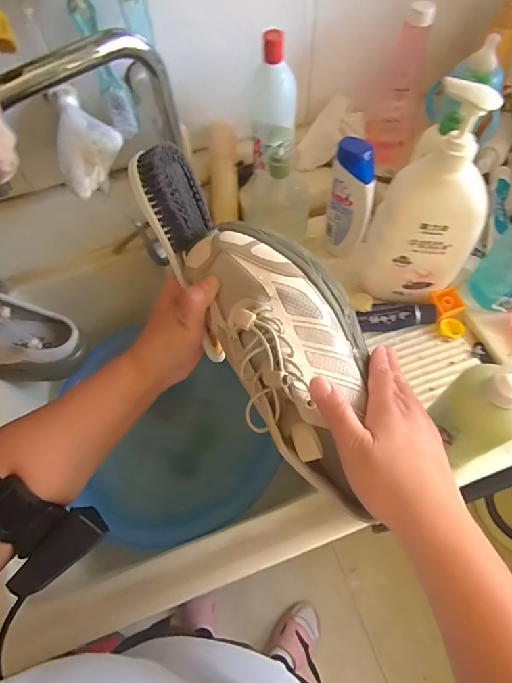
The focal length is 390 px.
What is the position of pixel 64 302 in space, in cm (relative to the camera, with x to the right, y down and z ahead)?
(-30.4, -6.2, 63.2)

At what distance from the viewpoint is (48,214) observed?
1.999 ft

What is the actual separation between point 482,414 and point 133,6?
0.545 m

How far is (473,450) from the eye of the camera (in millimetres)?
366

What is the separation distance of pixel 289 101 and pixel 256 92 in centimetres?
4.3

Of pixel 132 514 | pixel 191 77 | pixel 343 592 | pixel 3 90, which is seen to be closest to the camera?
pixel 3 90

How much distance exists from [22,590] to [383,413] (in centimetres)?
29.1

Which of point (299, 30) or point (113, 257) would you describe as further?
point (113, 257)

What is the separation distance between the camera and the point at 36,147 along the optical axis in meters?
0.554

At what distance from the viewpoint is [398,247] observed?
462mm

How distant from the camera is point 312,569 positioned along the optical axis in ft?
3.828

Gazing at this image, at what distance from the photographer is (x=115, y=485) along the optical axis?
0.642 m

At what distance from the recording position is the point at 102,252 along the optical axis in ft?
2.094

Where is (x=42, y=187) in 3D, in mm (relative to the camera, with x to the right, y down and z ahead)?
(-315, -227, 591)

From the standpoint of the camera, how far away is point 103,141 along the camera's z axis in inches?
19.94

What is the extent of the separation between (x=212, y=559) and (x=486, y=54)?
0.691m

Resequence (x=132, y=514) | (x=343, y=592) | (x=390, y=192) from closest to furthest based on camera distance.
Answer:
1. (x=390, y=192)
2. (x=132, y=514)
3. (x=343, y=592)

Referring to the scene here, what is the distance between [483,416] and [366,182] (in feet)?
0.985

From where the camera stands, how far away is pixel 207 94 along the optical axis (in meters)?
0.564

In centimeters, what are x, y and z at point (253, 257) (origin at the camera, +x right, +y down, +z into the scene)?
(-0.2, -6.5, 30.6)

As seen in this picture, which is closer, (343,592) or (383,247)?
(383,247)

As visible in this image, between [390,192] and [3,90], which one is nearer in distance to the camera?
[3,90]

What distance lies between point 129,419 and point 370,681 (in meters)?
1.132
